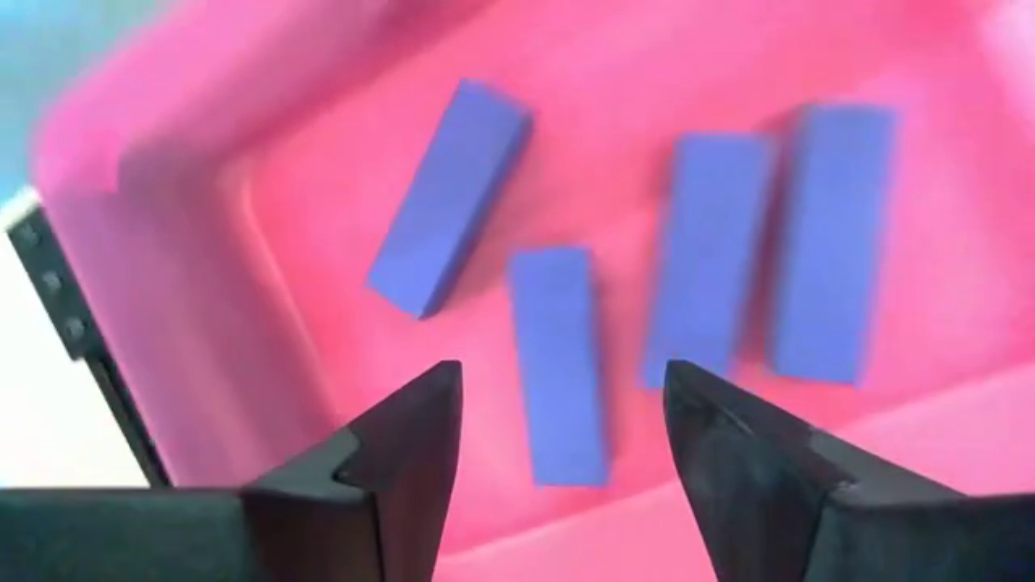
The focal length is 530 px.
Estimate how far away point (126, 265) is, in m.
0.152
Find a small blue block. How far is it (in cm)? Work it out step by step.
Location: (846, 138)
Edge pixels: (813, 379), (850, 105)
Size in pixels = √((850 − 813)² + (379 − 105)²) = 276 px
True size ≈ 7.4 cm
Depth = focal length × true size / size in pixels = 530 × 7.4 / 276 = 14.2 cm
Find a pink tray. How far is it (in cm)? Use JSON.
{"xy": [278, 94], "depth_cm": 16.7}
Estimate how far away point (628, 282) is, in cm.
16.9
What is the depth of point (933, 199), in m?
0.145
